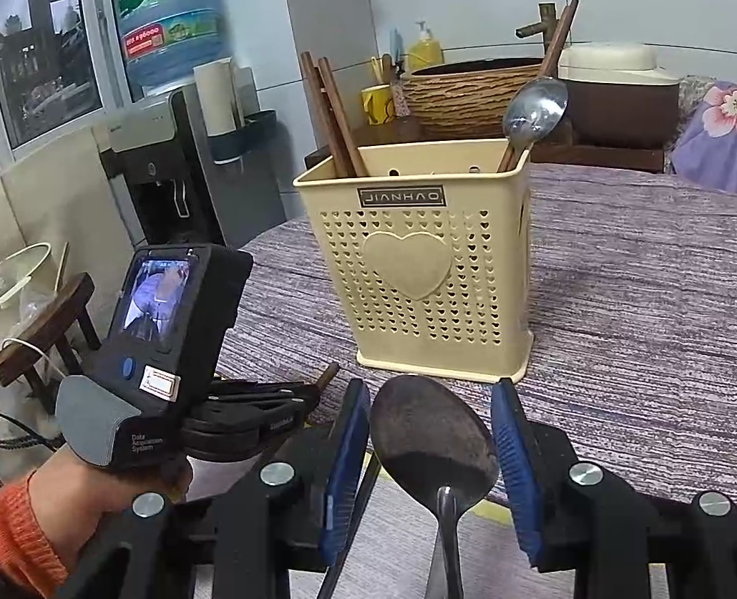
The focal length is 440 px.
Is the separation between the spot at pixel [613, 484] and the camera under 50 millimetres? Return JSON.
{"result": false}
I wonder if the spot at pixel [524, 479] is further away from the camera than the spot at pixel [444, 271]. Return JSON.
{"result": false}
From this vantage point, how far off is the spot at pixel [471, 322] (millimeters)? Return JSON.
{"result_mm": 280}
